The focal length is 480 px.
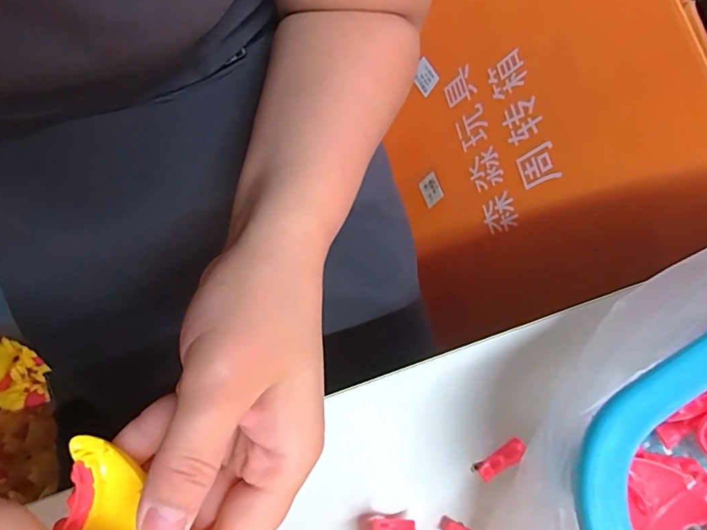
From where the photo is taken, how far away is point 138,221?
34.3cm

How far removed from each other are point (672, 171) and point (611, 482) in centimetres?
49.8

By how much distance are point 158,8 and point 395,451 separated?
0.246 m

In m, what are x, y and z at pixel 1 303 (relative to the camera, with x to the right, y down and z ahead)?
(-0.769, 0.085, 1.013)

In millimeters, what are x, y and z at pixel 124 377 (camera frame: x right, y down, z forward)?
(-223, 109, 453)

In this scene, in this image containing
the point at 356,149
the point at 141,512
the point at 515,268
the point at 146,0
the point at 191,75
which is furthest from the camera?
the point at 515,268

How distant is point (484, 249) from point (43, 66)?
630 millimetres

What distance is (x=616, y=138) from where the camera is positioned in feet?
1.971

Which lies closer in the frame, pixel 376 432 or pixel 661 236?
pixel 376 432

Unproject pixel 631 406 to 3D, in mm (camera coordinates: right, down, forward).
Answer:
(107, 55, 186)

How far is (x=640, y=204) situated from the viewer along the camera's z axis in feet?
1.918

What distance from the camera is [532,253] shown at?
2.255 feet

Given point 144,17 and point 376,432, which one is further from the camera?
point 376,432

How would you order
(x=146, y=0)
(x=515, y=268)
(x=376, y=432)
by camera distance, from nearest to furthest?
(x=146, y=0) → (x=376, y=432) → (x=515, y=268)

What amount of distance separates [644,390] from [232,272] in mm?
165

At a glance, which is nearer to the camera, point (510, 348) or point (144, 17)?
point (144, 17)

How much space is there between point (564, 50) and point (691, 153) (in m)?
0.210

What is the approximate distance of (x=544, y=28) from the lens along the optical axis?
0.655m

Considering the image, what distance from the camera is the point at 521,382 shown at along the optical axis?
0.272 m

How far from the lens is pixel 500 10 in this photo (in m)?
0.706

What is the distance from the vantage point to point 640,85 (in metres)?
0.569

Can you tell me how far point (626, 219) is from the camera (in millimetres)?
599

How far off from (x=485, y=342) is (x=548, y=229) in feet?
1.423
